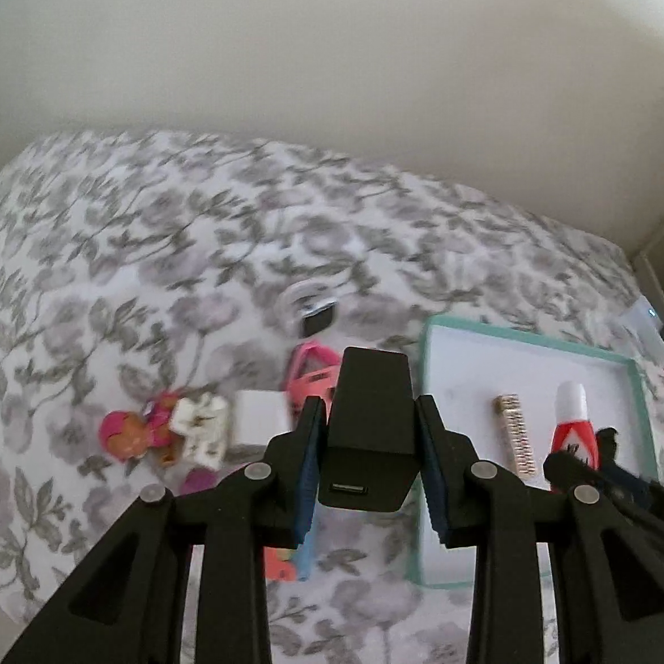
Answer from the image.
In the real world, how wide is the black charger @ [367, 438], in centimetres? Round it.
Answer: 3
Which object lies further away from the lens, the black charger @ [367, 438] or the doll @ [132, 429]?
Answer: doll
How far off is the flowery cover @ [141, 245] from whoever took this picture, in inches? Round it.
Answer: 13
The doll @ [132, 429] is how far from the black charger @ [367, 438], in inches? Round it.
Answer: 8
